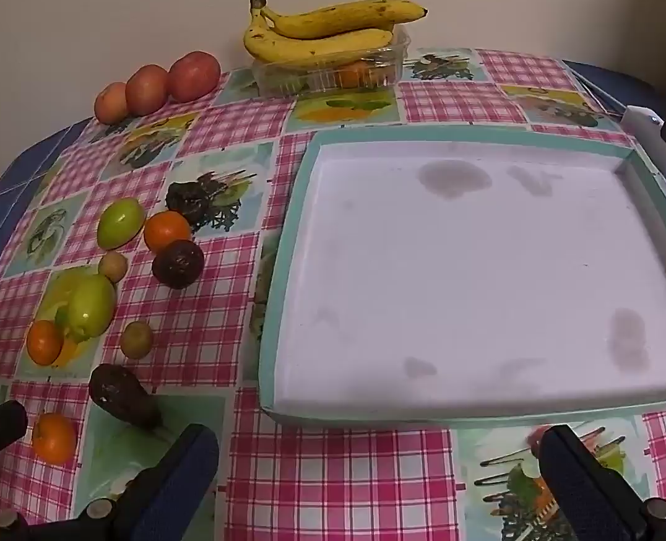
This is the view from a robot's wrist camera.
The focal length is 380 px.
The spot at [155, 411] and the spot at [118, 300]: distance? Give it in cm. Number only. 11.8
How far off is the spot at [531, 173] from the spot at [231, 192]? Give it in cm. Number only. 25.8
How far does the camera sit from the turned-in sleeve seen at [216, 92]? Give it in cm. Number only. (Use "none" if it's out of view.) none
